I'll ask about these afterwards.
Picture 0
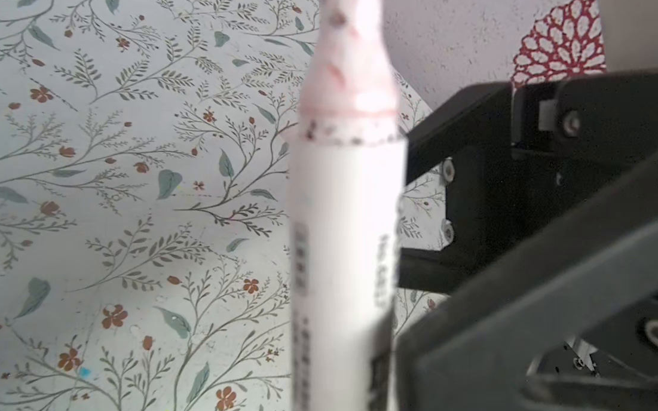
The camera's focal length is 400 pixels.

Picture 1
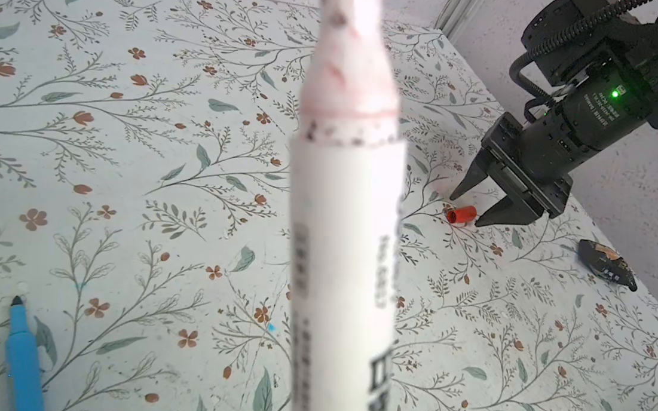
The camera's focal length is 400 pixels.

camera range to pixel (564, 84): 35.5 cm
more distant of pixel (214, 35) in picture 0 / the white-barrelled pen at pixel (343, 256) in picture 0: pixel (214, 35) in picture 0
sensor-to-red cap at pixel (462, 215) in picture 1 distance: 48.2 cm
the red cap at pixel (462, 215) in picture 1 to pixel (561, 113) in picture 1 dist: 16.0 cm
